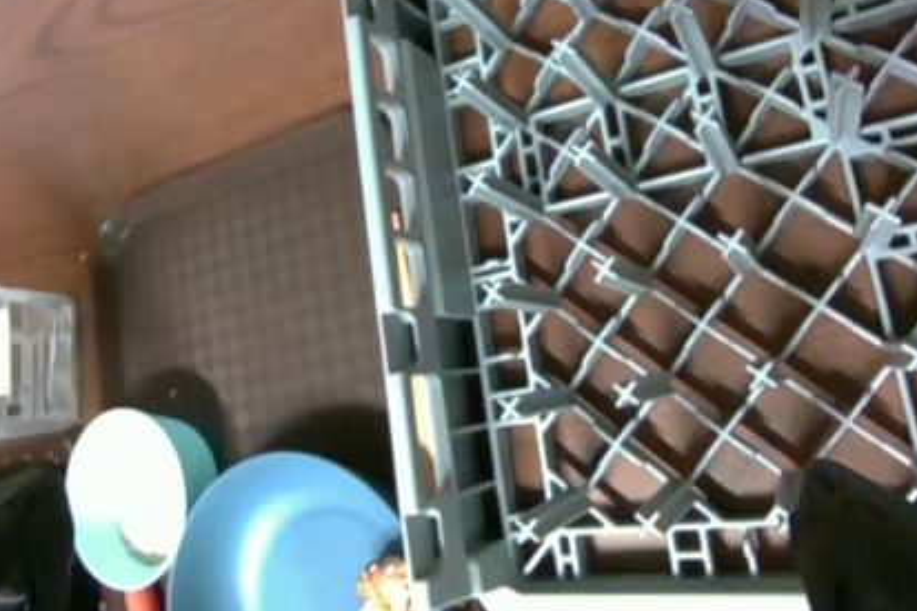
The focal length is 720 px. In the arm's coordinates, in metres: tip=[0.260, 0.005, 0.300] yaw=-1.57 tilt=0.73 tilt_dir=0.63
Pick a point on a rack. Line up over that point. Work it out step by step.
Rack: at (736, 154)
Spot straight below the gripper: (724, 408)
Offset right in the picture ≈ 0.013 m
Offset up in the picture ≈ 0.127 m
Picture right, in the arm's axes = (cos(yaw), sin(yaw)) = (cos(-1.57), sin(-1.57)) = (0.001, -1.000)
Picture up, in the arm's axes = (-sin(yaw), cos(yaw)) = (1.000, 0.001)
Move = offset right · picture right + offset up · picture up = 0.013 · (0.001, -1.000) + 0.127 · (1.000, 0.001) = (0.127, -0.013) m
Target = tip + move = (0.260, 0.005) + (0.127, -0.013) = (0.387, -0.008) m
Distance to move = √(0.127² + (-0.013)²) = 0.128 m
Lined up already (within 0.02 m)? 0.128 ≥ 0.02, so no
